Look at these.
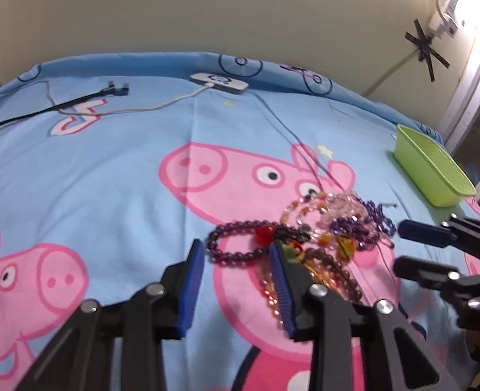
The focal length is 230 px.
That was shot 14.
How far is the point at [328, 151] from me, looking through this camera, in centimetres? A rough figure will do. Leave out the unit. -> 28
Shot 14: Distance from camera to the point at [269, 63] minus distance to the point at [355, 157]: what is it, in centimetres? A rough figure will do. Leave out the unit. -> 8
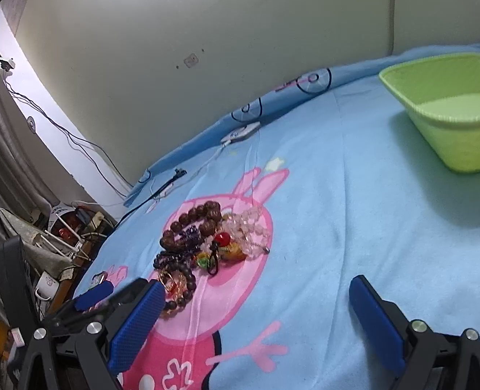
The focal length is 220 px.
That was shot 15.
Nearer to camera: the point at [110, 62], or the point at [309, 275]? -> point at [309, 275]
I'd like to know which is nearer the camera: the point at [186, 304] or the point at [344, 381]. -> point at [344, 381]
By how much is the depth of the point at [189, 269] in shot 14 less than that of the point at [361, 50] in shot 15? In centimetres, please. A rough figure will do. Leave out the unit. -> 21
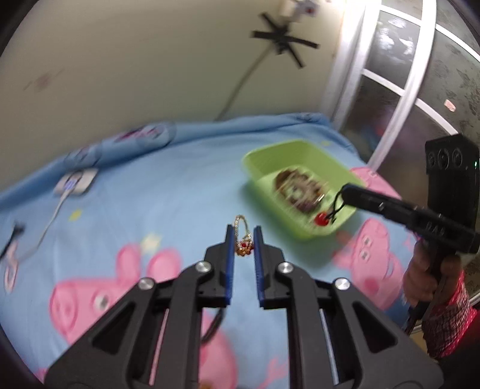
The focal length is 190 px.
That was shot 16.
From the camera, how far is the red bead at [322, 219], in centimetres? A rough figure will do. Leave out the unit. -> 25
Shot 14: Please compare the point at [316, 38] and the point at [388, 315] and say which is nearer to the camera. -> point at [388, 315]
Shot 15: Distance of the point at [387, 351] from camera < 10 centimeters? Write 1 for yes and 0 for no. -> 1
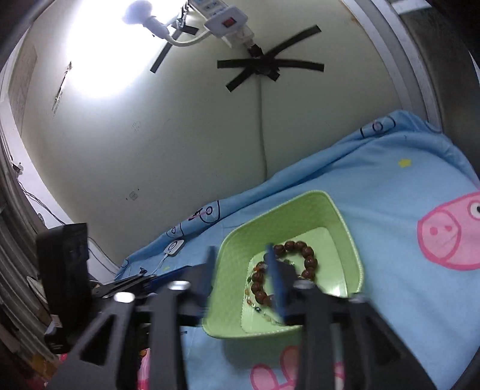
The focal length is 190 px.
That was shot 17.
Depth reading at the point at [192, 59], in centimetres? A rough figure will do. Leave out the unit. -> 28
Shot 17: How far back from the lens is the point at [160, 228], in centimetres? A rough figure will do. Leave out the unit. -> 57
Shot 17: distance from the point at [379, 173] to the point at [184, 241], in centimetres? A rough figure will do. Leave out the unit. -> 51
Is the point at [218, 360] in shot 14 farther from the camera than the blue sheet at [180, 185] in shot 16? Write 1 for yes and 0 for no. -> 0
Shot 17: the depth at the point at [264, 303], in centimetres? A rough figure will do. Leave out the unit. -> 19
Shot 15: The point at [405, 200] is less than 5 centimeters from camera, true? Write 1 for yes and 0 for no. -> 0
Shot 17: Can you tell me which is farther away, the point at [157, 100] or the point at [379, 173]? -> point at [157, 100]
